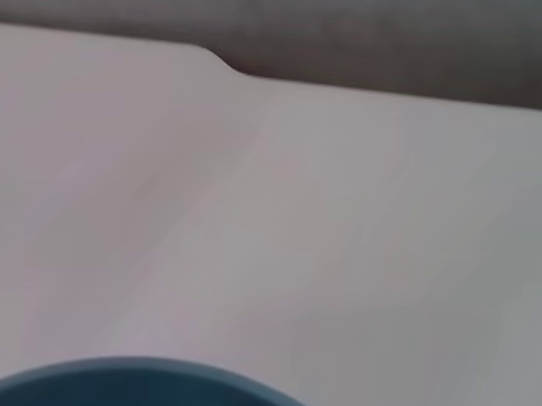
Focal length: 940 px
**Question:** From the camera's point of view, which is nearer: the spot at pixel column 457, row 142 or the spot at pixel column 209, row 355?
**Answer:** spot at pixel column 209, row 355

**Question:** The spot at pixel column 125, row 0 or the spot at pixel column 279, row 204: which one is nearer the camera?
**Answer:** spot at pixel column 279, row 204

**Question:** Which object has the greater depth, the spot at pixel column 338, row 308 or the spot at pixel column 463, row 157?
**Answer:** spot at pixel column 463, row 157

